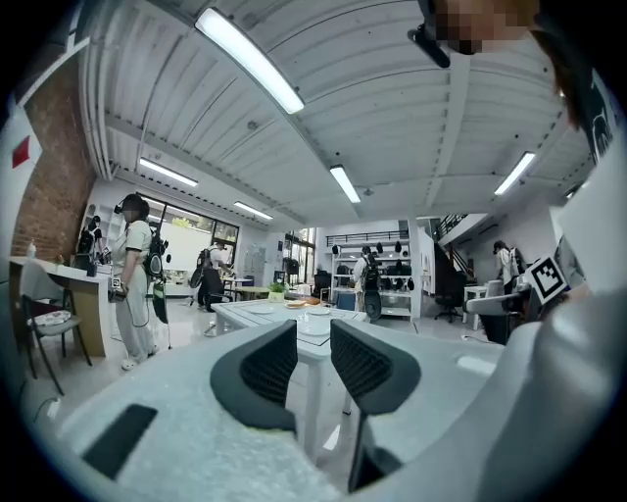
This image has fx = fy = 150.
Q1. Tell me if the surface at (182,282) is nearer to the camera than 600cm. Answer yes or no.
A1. Yes.

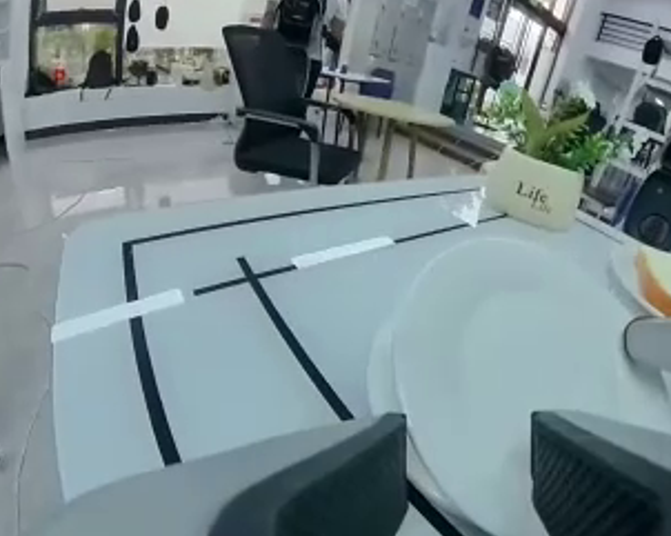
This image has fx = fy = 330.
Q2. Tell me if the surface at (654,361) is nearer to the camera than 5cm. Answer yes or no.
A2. No.

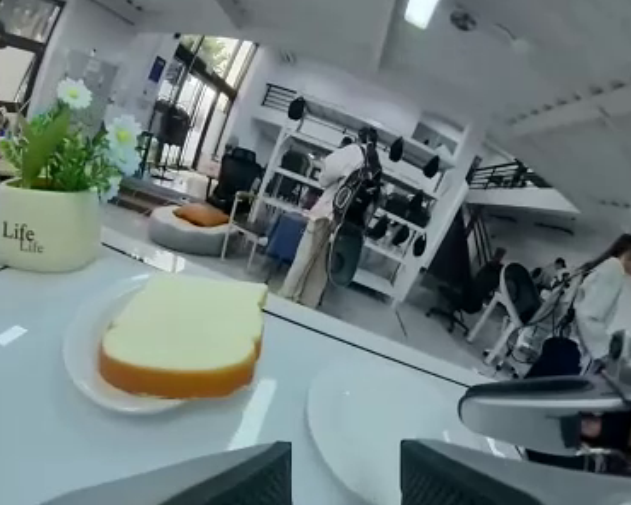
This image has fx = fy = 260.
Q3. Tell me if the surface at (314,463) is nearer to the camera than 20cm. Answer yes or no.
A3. Yes.

